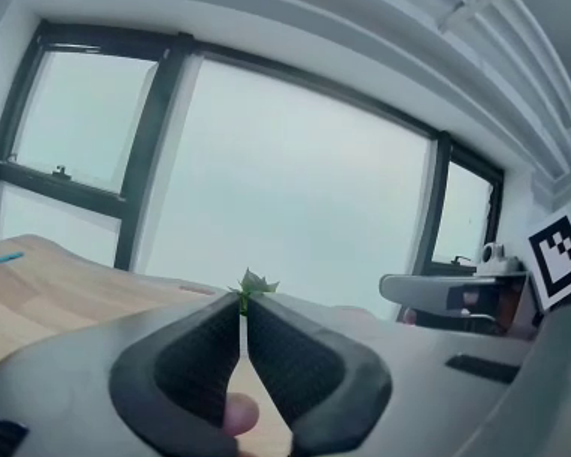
### the surface at (343, 210) or the surface at (201, 152) nearer to camera
The surface at (201, 152)

### I'm checking: the surface at (243, 173) further than 0.5 meters from the camera? Reply YES or NO.
YES

### Find the depth of the surface at (207, 235).
1.060 meters

### the surface at (402, 141) vs the surface at (417, 24), which is further away
The surface at (402, 141)

### How much distance separates the camera from the surface at (180, 123)?
0.922 meters

### Say how far the surface at (201, 152) is from the surface at (343, 210).
0.811 meters

